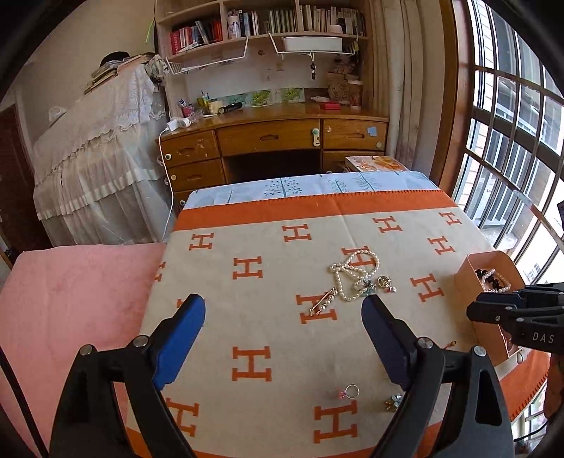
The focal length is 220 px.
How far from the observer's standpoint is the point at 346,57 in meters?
0.958

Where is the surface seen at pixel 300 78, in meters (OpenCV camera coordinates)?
(0.134, -1.067, 1.146)

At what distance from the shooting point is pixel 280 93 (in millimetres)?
1223

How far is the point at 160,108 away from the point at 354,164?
1137 millimetres

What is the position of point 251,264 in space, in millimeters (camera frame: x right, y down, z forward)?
(-45, 40, 334)

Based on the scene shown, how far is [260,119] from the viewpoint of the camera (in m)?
0.884

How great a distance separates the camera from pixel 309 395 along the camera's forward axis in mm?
187

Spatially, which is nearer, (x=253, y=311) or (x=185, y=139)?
(x=253, y=311)

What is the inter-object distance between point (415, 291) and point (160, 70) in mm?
1426

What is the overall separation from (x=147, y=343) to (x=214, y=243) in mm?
318

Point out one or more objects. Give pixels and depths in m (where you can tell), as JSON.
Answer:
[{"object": "ring", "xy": [351, 390]}, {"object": "pink tray", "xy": [469, 278]}, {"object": "blanket", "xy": [247, 282], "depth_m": 0.310}, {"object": "gold pin", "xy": [323, 301], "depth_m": 0.276}, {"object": "pearl necklace", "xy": [356, 275]}]

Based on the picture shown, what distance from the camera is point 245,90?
3.921 ft

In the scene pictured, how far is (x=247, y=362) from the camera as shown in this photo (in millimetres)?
222

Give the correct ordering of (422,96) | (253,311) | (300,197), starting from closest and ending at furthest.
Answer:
1. (253,311)
2. (300,197)
3. (422,96)

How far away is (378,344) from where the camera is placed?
86 mm

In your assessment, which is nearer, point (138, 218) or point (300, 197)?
point (300, 197)

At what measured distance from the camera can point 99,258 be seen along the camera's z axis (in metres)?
0.562

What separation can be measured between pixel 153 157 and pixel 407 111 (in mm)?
1370
